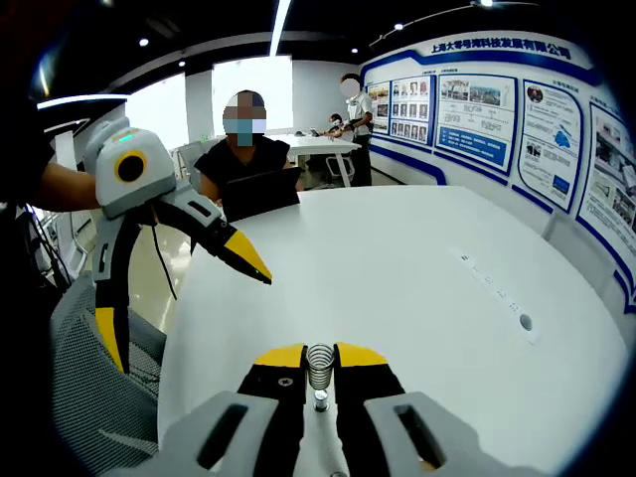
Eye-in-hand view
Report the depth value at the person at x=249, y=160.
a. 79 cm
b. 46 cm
a.
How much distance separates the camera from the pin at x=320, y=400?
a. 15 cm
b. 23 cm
a.
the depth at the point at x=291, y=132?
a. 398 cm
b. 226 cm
a.
